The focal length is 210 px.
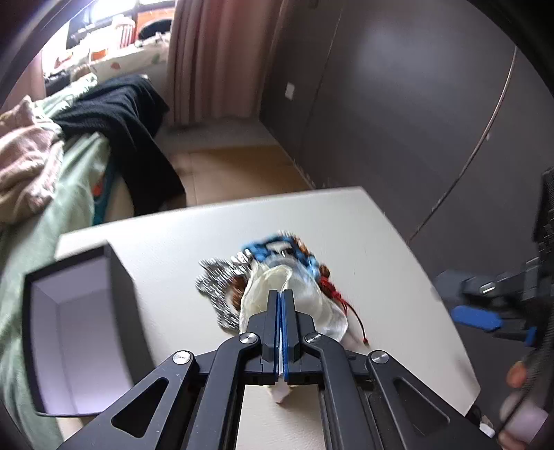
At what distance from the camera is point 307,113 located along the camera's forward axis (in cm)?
91.9

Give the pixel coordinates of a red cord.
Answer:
(328,285)

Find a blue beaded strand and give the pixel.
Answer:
(277, 248)

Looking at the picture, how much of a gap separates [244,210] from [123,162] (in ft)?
1.629

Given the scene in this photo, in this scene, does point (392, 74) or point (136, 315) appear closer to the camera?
point (136, 315)

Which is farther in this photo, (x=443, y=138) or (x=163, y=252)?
(x=443, y=138)

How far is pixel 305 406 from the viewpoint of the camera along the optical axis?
12.6 cm

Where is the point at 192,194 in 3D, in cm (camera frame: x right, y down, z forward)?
(-37.5, -20.3, 85.8)

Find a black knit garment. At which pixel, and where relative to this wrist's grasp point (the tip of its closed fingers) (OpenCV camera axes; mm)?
(121, 114), offset (-438, -386, 262)

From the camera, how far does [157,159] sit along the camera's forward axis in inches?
23.73

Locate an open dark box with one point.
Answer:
(80, 322)

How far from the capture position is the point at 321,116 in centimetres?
83.6

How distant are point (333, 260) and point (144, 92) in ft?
3.340

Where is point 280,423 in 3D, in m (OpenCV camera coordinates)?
(0.002, 0.135, 0.114)

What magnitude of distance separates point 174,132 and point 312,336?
1.531 meters

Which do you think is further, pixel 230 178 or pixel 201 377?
pixel 230 178

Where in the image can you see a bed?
(52, 215)

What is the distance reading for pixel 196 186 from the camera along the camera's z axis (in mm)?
892

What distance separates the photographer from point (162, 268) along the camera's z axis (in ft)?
0.574

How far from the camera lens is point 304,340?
0.256 ft

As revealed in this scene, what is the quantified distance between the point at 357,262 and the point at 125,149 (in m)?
0.616

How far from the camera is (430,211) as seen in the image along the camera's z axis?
492 millimetres

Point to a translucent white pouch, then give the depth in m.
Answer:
[257, 293], 0.133 m
